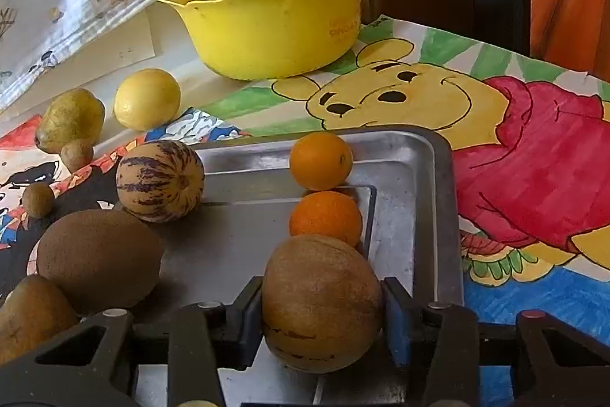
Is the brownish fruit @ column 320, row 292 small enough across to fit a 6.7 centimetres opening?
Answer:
yes
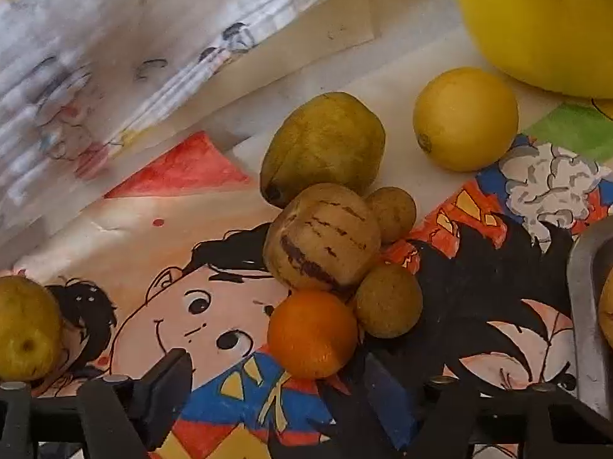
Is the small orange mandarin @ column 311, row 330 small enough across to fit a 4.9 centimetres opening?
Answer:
yes
